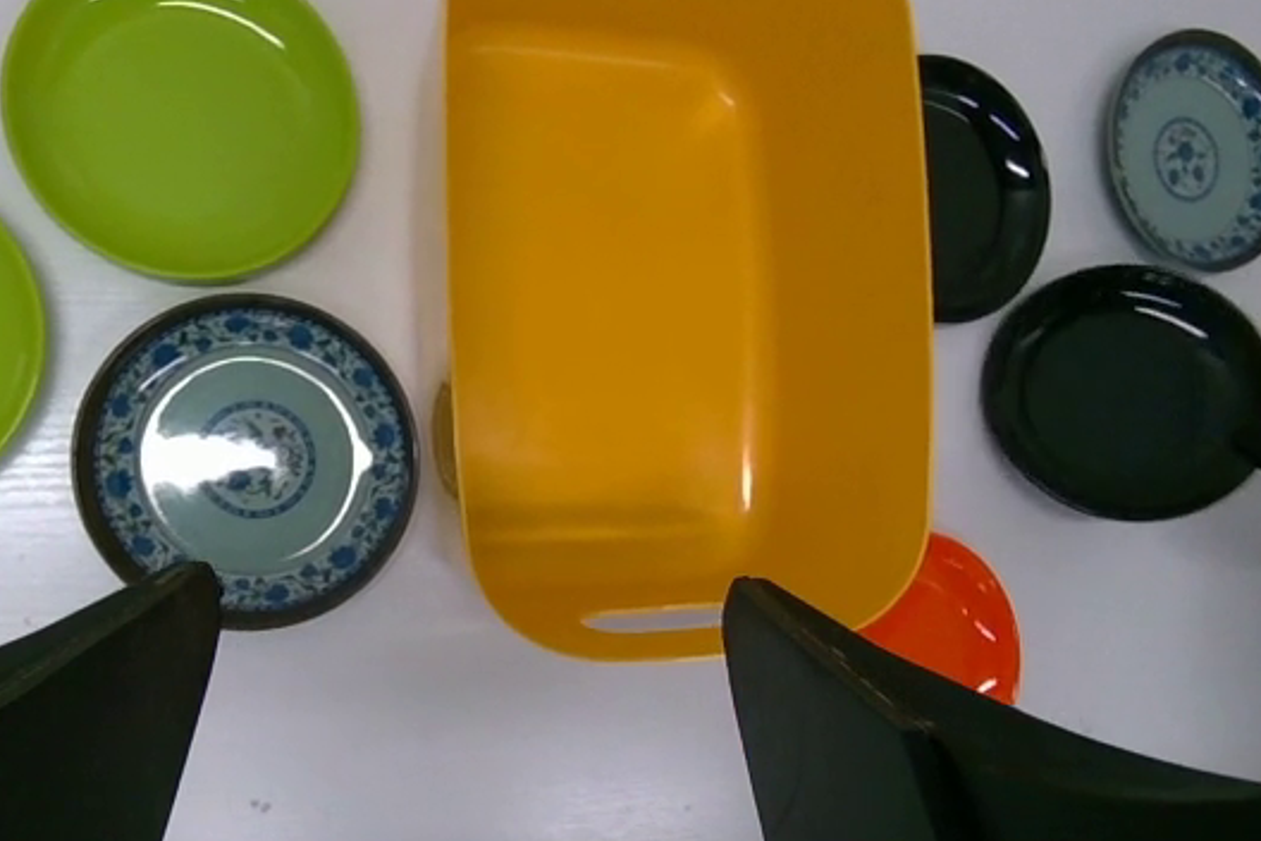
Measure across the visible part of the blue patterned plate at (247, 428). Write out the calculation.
True size ≈ 15.0 cm
Opposite edges: (91, 385), (404, 528)
Apparent size = √((404 - 91)² + (528 - 385)²) = 344 px
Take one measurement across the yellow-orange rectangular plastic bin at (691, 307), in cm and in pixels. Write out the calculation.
True size ≈ 21.5 cm
Opposite edges: (449, 282), (927, 275)
Apparent size = √((927 - 449)² + (282 - 275)²) = 478 px
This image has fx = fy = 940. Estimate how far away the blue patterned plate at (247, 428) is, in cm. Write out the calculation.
Distance = focal length · true size / apparent size = 940 · 15.0 / 344 = 41.0 cm
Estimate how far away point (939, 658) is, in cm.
53.0
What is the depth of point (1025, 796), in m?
0.064
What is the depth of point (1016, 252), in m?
0.538
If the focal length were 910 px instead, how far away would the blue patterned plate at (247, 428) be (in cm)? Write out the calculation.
Distance = focal length · true size / apparent size = 910 · 15.0 / 344 = 39.7 cm
